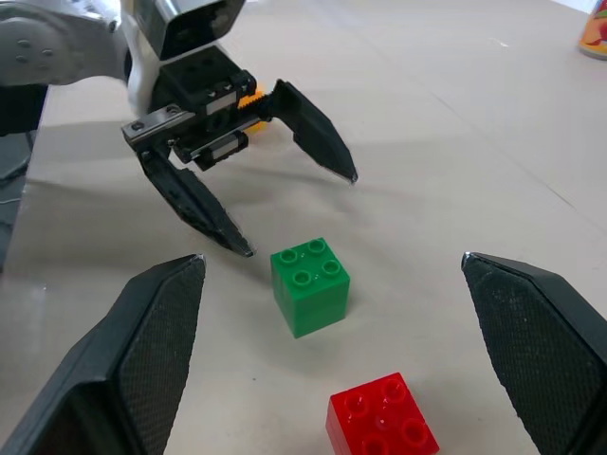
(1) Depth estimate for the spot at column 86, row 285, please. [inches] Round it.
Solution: 9 inches
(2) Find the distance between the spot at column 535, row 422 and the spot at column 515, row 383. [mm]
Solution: 8 millimetres
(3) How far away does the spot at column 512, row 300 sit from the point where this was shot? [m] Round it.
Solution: 0.08 metres
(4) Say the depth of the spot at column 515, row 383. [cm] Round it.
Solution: 8 centimetres
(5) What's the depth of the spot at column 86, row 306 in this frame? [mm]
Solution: 210 millimetres
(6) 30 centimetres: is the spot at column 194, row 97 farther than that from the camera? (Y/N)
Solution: N
